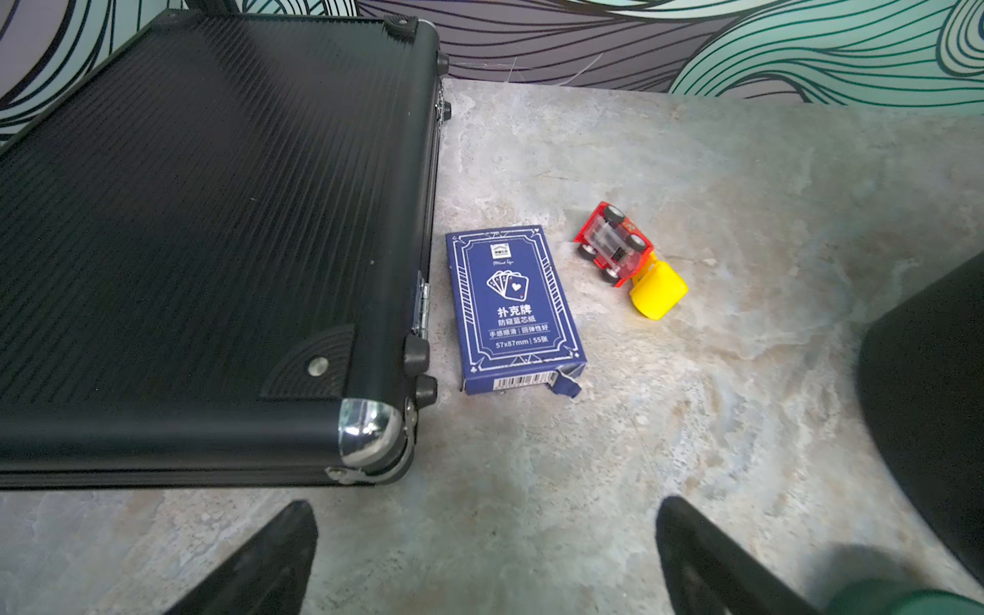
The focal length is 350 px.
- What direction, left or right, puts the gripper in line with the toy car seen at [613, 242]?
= right
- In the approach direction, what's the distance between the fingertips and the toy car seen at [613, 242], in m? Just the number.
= 0.138
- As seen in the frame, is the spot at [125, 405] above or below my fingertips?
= above
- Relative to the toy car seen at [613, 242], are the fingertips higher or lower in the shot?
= lower
